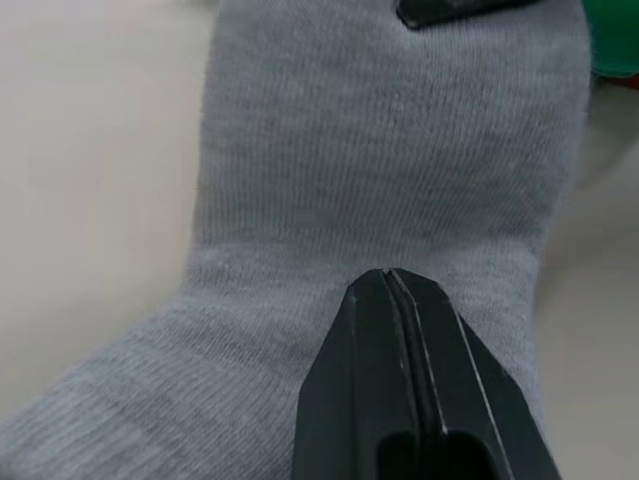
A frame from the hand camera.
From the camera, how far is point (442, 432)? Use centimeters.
Somewhere near 5.5 centimeters.

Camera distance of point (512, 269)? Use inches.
I'd say 4.0 inches.

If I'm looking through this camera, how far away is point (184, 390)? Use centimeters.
The depth is 7.2 centimeters.

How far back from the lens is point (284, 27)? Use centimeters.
About 10.1 centimeters.

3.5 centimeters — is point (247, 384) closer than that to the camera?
no

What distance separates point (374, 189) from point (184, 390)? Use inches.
That's roughly 2.2 inches.

